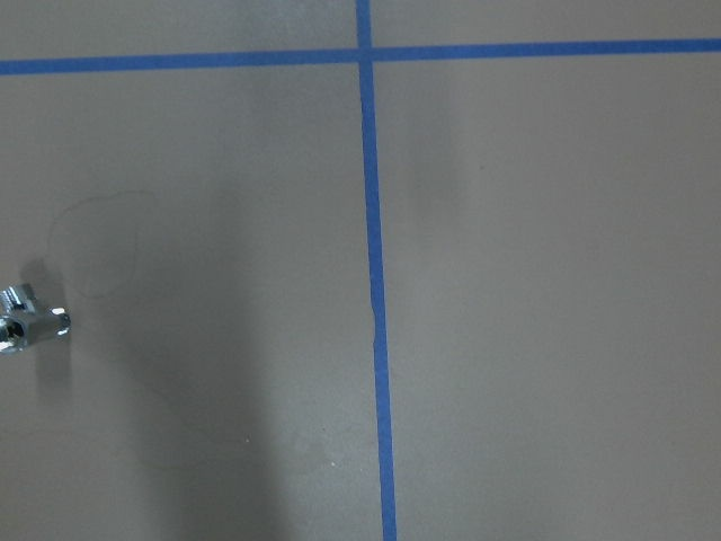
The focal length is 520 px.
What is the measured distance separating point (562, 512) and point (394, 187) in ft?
0.90

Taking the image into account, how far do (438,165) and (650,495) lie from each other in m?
0.30

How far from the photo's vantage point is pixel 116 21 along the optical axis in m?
0.36

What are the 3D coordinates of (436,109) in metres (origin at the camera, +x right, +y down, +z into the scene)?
(0.055, -0.116, 0.379)

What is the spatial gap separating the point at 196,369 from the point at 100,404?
71mm

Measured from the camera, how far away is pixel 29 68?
1.187 ft

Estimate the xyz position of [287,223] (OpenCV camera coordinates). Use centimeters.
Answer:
(-5.3, -3.2, 37.4)

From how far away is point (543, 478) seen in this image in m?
0.39

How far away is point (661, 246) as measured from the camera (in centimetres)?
39.0

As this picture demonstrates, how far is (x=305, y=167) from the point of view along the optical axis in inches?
14.74

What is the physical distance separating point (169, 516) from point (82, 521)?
0.200ft

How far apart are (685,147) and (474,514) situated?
0.32m

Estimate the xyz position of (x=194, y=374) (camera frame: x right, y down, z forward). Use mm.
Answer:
(-119, 76, 372)

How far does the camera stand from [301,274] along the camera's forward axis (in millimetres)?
376

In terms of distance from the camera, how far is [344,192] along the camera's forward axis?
37.6 centimetres

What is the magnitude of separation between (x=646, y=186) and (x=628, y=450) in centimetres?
19.9

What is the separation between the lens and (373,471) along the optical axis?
1.249ft

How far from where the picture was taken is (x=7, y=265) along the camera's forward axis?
363 mm
